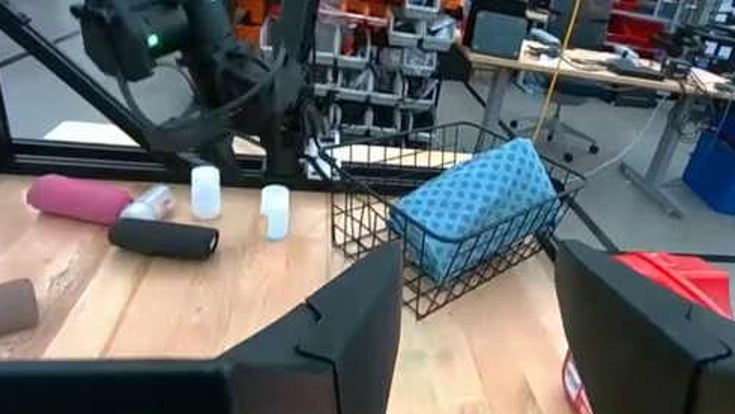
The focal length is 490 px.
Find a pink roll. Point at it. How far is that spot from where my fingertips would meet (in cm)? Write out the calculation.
Where the fingertips would meet: pixel (478, 260), depth ≈ 10.9 cm
Pink roll: pixel (83, 199), depth ≈ 55.6 cm
Forward = object depth - fingertip depth = 55.6 - 10.9 = 44.7 cm
Right of the fingertips ≈ -41.2 cm
Down from the fingertips ≈ 0.7 cm
Total distance = √(forward² + right² + down²) = √(44.7² + (-41.2)² + 0.7²) = 60.8 cm
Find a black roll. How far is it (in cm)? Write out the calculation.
Location: (166, 240)
Edges: (108, 232), (216, 245)
Apparent size = √((216 - 108)² + (245 - 232)²) = 109 px
Physical size ≈ 11.4 cm
Distance = focal length · physical size / apparent size = 490 · 11.4 / 109 = 51.2 cm
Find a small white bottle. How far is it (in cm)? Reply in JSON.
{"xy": [203, 179], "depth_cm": 59.7}
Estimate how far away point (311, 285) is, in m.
0.538
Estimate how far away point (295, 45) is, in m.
0.633
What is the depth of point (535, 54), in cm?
241.3
